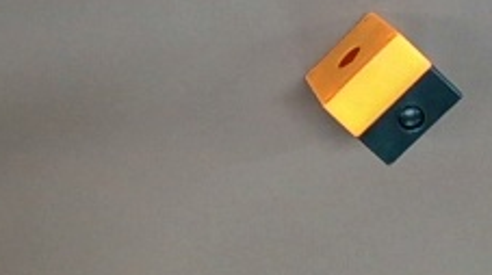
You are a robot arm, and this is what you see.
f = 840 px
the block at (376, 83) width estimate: 8.8 centimeters
